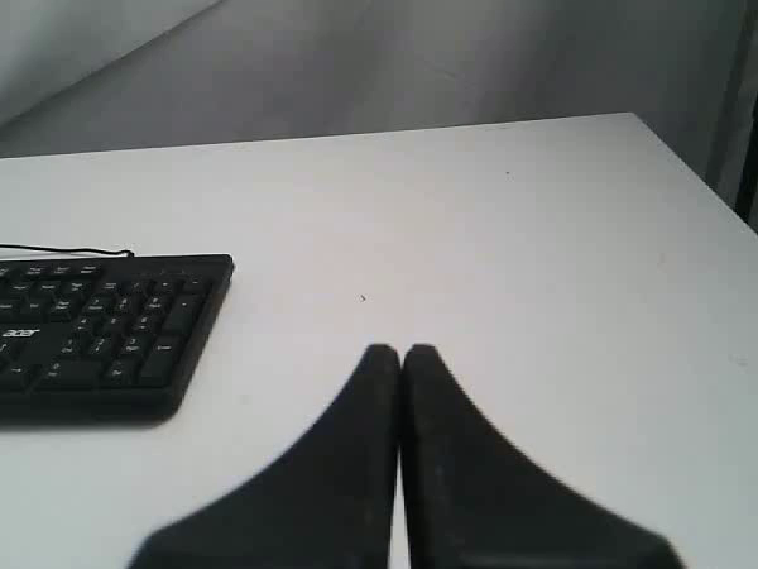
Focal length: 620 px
Relative to the end effector, the keyboard located at (97,339) falls on the left.
The keyboard located at (97,339) lies ahead of the gripper tips, along the gripper axis, by 0.237 metres.
